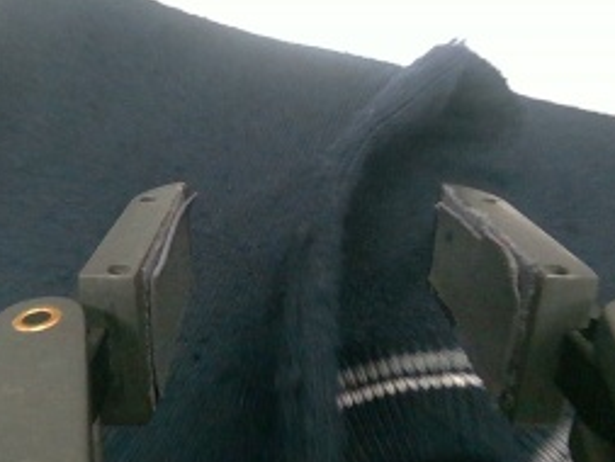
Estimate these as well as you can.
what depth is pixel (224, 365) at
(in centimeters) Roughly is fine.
about 11 cm
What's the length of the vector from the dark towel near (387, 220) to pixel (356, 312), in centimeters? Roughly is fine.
about 3 cm
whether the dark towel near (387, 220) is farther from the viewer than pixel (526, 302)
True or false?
true
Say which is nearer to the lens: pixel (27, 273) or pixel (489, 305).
pixel (489, 305)
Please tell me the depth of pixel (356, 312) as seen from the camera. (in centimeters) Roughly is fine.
about 11 cm
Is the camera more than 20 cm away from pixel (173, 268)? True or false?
false
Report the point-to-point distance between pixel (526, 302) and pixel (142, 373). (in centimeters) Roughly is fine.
about 5 cm
